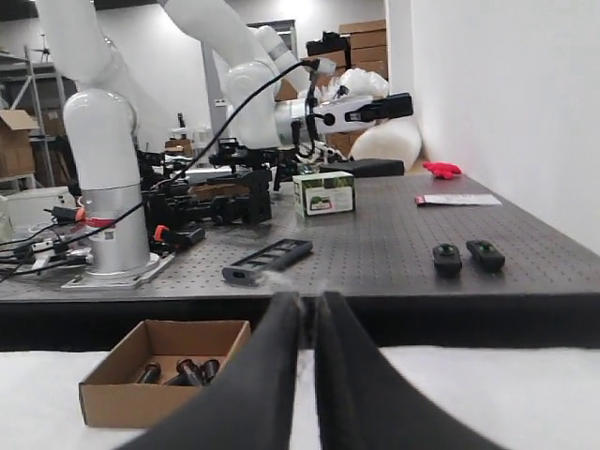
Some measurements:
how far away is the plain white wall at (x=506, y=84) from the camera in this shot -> 1112 mm
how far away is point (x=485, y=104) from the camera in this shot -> 1318 mm
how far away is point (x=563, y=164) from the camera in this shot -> 841 mm
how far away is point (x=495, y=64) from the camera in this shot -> 1187 mm
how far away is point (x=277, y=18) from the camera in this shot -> 5446 mm
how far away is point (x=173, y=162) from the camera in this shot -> 1436 mm
